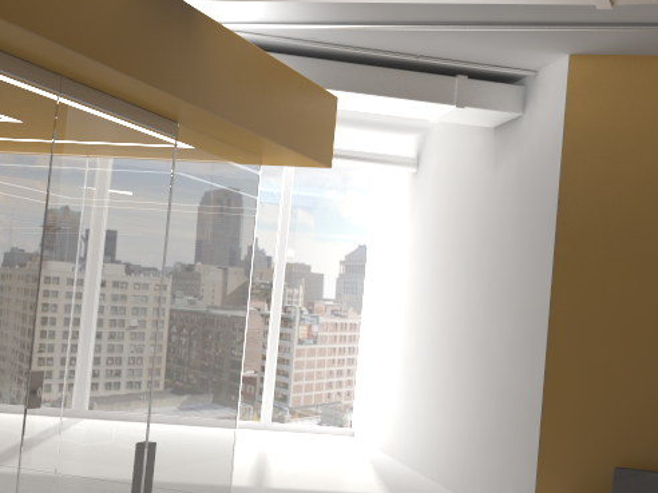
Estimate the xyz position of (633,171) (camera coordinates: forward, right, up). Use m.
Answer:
(10.82, 2.79, 0.69)

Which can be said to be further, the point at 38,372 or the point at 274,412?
the point at 274,412

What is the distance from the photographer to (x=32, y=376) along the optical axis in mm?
7820

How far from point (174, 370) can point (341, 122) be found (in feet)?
23.3

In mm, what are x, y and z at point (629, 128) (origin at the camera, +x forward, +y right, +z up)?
(10860, 2763, 1083)

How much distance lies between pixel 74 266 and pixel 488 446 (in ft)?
18.5

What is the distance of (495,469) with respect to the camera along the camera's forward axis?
12.0 m

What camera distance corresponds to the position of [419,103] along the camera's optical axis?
12158 mm

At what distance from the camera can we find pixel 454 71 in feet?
40.4

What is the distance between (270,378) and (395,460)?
3.23m

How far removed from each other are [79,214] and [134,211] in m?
0.76

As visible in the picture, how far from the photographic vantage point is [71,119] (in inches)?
318

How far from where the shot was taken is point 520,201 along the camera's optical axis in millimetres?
12036

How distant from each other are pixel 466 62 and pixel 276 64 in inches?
100

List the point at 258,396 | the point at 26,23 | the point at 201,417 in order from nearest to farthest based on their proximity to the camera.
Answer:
1. the point at 26,23
2. the point at 201,417
3. the point at 258,396

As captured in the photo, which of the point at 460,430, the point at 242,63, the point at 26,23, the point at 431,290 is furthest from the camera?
the point at 431,290

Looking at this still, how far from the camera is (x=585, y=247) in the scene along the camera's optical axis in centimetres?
1090

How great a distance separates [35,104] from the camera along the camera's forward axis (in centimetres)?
767

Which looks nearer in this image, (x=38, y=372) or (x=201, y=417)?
(x=38, y=372)

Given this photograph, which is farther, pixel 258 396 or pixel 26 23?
pixel 258 396

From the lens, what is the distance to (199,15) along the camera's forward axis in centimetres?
866

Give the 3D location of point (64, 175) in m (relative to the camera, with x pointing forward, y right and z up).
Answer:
(8.04, -1.78, 0.48)

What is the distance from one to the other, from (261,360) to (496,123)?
707 cm
